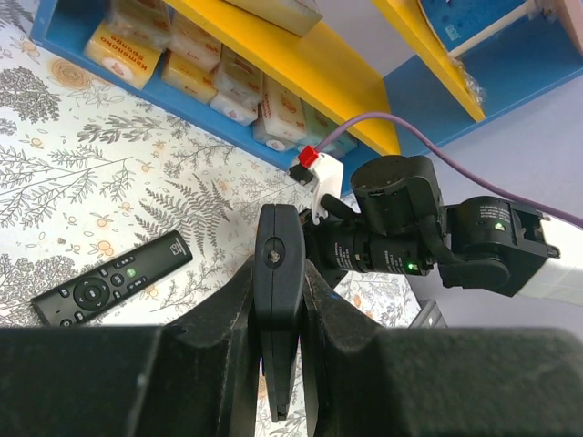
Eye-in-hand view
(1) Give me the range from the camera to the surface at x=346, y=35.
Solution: roughly 0.729 m
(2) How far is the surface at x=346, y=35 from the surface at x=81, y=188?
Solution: roughly 0.611 m
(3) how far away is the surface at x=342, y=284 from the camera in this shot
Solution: roughly 0.590 m
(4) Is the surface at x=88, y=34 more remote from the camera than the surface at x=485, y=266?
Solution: yes
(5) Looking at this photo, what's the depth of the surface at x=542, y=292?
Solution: roughly 0.310 m
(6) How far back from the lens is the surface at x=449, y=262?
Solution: roughly 0.310 m
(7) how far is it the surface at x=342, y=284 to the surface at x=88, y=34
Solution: roughly 0.487 m
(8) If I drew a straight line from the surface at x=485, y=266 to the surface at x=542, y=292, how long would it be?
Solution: roughly 0.066 m
